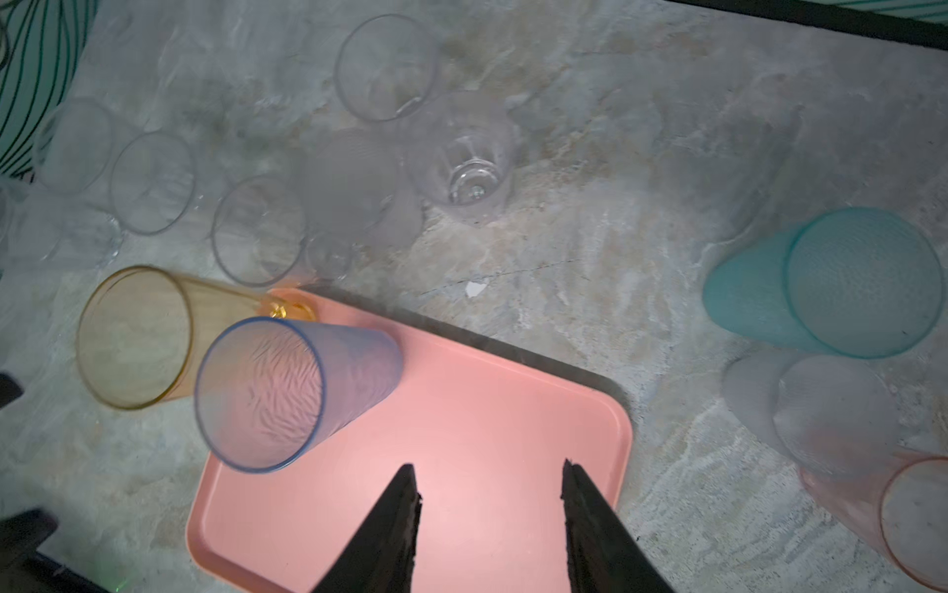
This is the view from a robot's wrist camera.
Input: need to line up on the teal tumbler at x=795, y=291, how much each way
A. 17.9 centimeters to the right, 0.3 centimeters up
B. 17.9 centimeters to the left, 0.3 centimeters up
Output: A.
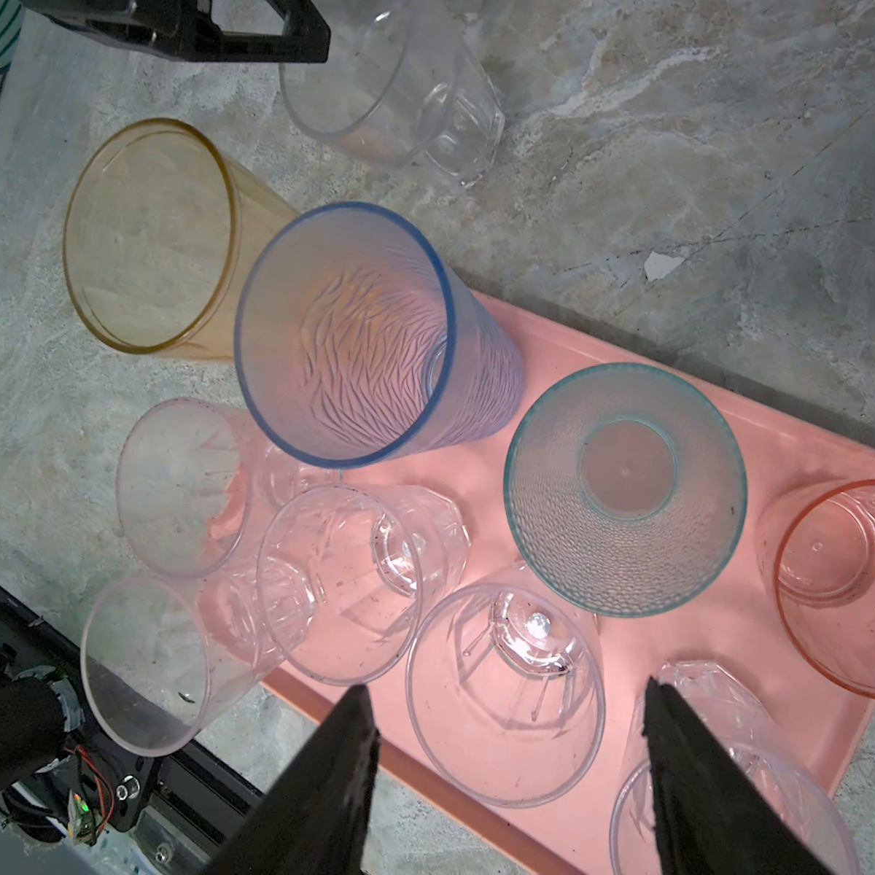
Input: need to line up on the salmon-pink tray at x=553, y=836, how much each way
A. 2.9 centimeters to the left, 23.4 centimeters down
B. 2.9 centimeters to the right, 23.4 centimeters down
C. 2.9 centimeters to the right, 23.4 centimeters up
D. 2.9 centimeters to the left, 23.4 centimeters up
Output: B.
